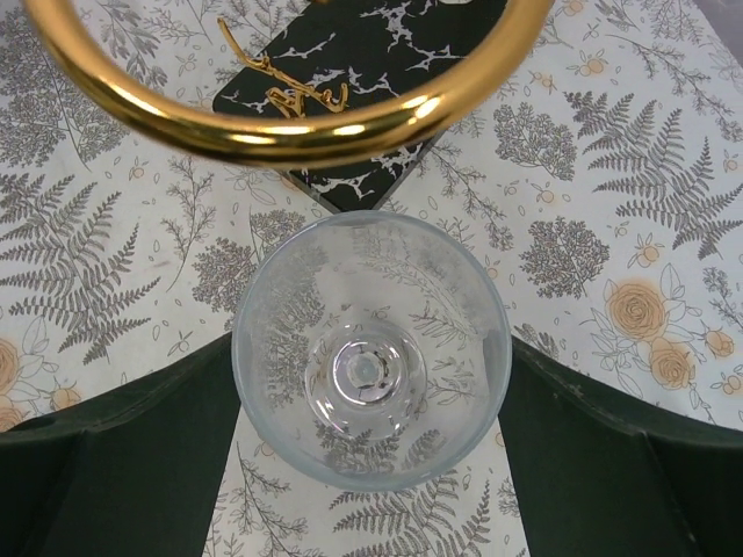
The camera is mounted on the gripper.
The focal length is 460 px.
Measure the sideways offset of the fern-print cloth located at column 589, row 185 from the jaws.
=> Right by 15.8 centimeters
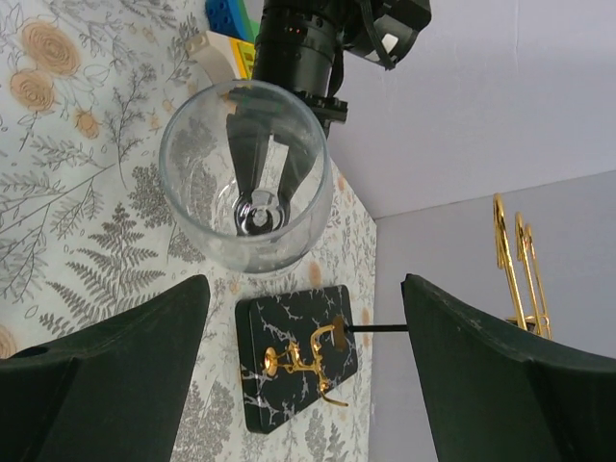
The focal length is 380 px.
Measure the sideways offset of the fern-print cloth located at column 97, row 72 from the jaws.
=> Left by 17.1 centimeters
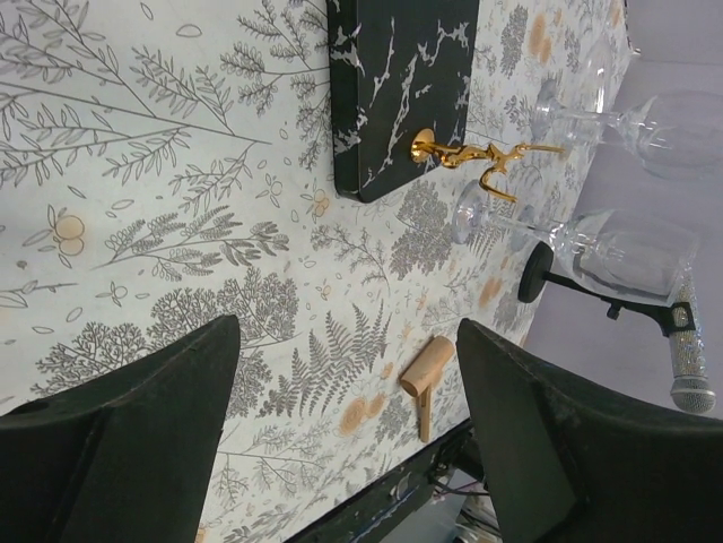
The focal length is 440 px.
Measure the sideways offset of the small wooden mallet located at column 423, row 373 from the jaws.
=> Right by 7.5 centimeters
